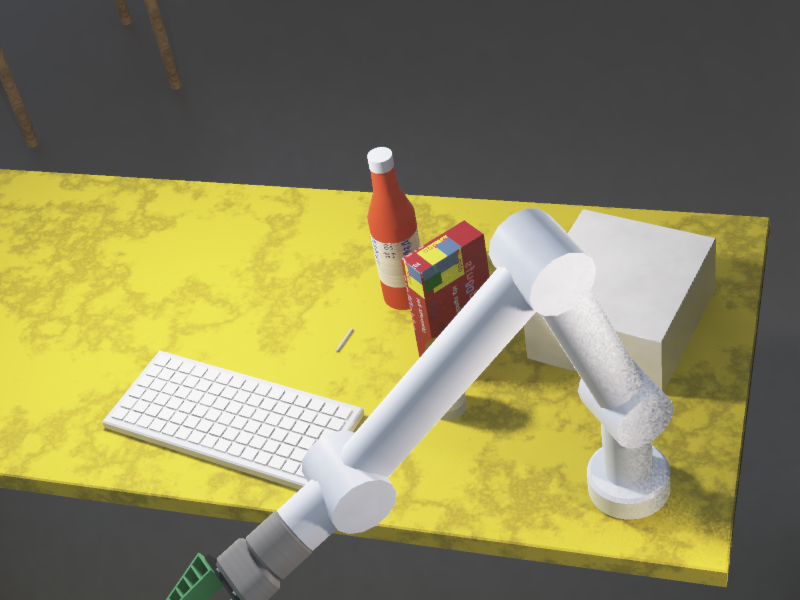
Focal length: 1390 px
Q1. Which one is less deep in the scene, the spot at <794, 468> or the box at <444, 279>?
A1. The box at <444, 279> is nearer the lens.

Q2. Which one is less deep in the scene, the spot at <743, 540> or the bottle at <390, 227>?
A2. The bottle at <390, 227> is nearer the lens.

Q3. Which one is less deep in the scene, the spot at <648, 507> or the spot at <785, 304>?
A3. The spot at <648, 507> is nearer the lens.

Q4. Where along the depth axis is the keyboard at <228, 417>, counting from the camera (m)?
A4. That's 1.68 m.

Q5. In this picture, how far from the camera is the spot at <209, 375> (m)?
A5. 1.74 m, roughly.

Q6. Not the pixel distance, the real one: how far is the box at <444, 279> from the bottle at <390, 227> (m)?
A6. They're about 0.13 m apart.

Q7. Could you work out the distance between the spot at <209, 375> and the keyboard at <228, 417> (m)?
A7. About 0.08 m.

Q8. How far does the spot at <246, 467> lie from the point of view of this shot (m)?
A8. Depth: 1.62 m.

